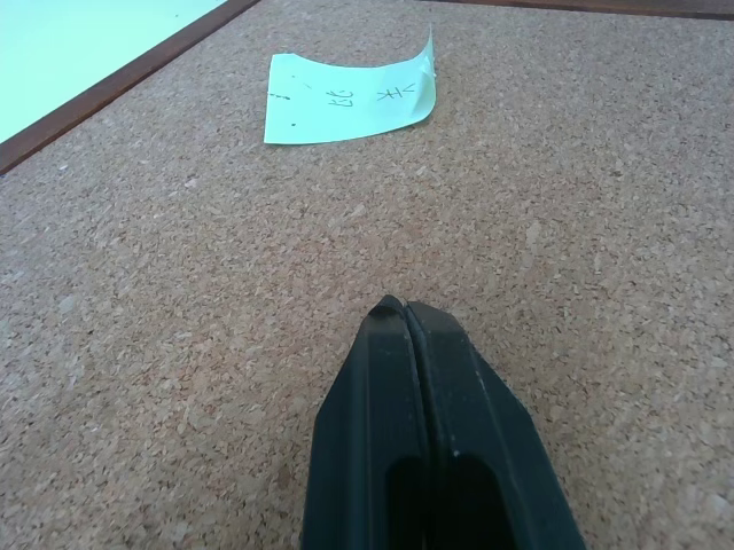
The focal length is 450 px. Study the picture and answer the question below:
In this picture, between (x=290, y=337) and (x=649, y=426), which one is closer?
(x=649, y=426)

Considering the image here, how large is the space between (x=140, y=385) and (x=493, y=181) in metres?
0.112

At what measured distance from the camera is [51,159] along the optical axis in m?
0.177

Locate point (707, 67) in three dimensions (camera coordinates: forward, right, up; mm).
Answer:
(162, 123, 77)

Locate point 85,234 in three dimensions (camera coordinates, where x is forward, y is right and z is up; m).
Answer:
(0.145, -0.093, 0.014)

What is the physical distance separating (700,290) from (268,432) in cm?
10.5

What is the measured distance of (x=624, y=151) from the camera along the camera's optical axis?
0.138 m

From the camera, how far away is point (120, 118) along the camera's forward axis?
0.191 m

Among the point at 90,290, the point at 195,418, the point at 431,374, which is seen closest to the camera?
the point at 431,374

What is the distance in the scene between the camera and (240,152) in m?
0.163

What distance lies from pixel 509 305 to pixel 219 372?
2.81 inches

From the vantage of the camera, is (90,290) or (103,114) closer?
(90,290)

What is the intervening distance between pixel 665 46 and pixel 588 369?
0.500 feet

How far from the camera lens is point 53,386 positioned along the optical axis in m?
0.109

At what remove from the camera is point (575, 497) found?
0.081 meters

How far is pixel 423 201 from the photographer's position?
0.443 ft

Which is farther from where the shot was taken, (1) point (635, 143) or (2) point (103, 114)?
(2) point (103, 114)

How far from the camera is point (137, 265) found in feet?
0.435

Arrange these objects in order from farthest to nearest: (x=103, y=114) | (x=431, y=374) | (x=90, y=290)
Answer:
1. (x=103, y=114)
2. (x=90, y=290)
3. (x=431, y=374)

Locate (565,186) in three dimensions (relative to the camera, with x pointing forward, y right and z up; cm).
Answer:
(13.2, 5.8, 2.7)

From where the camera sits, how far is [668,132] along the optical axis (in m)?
0.142

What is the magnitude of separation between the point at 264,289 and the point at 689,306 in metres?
0.104

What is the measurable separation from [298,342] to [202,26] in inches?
8.44
